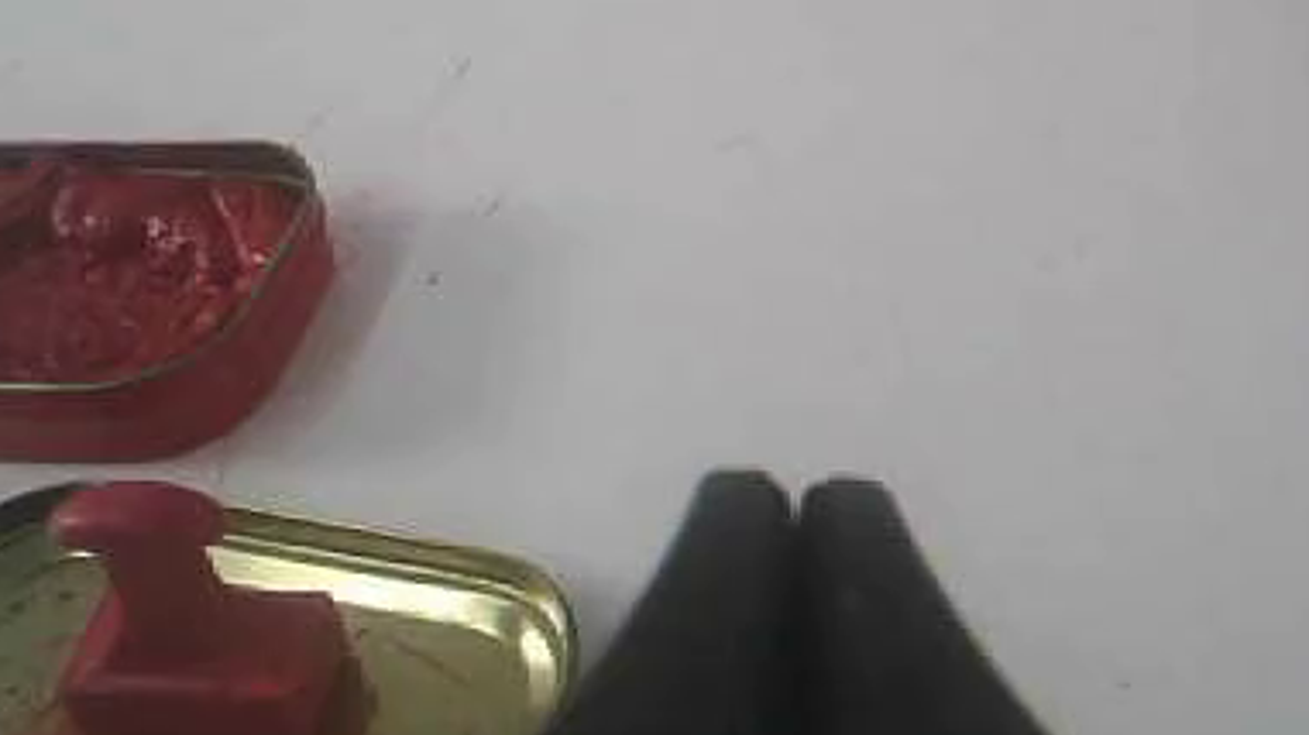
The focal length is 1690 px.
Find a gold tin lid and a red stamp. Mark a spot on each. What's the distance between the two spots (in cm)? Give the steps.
Gold tin lid: pixel (441, 602), depth ≈ 30.4 cm
Red stamp: pixel (183, 637), depth ≈ 29.1 cm
Difference across the image ≈ 4.1 cm
Depth difference = 30.4 − 29.1 = 1.3 cm
Total distance = √(difference across the image² + depth difference²) = √(4.1² + 1.3²) = 4.3 cm
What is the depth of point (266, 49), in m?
0.458
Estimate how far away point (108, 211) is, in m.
0.390
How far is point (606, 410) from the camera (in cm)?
33.9
